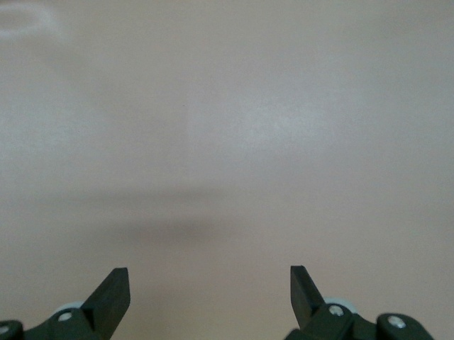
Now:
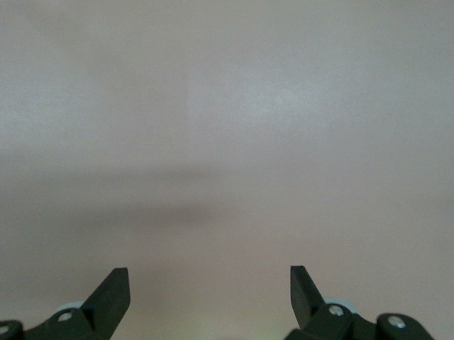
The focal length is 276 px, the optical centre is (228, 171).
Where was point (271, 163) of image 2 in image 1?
[270, 188]
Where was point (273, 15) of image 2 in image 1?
[268, 46]
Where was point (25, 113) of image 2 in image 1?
[30, 142]
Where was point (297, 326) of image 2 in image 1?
on the gripper
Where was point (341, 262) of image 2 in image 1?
[344, 287]
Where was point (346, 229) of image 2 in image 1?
[347, 253]
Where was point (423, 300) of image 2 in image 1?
[431, 328]
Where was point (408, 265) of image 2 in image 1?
[413, 290]
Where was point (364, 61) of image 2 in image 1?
[357, 88]
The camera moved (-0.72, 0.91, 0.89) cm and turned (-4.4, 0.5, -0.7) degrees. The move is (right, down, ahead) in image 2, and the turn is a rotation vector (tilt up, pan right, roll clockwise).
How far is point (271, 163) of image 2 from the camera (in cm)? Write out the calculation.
In image 1: (270, 188)
Lens distortion: small
Without the rotation = (270, 188) rotated by (4.4, -0.5, 0.7) degrees = (267, 167)
Disparity in x = 267 − 271 = -4 px, too small to triangulate
Depth by eye ≈ 61.3 cm
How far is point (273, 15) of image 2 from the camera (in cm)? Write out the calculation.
In image 1: (268, 46)
Lens distortion: small
Without the rotation = (268, 46) rotated by (4.4, -0.5, 0.7) degrees = (269, 20)
Disparity in y = 20 − 15 = 5 px, too small to triangulate
Depth by eye ≈ 56.4 cm
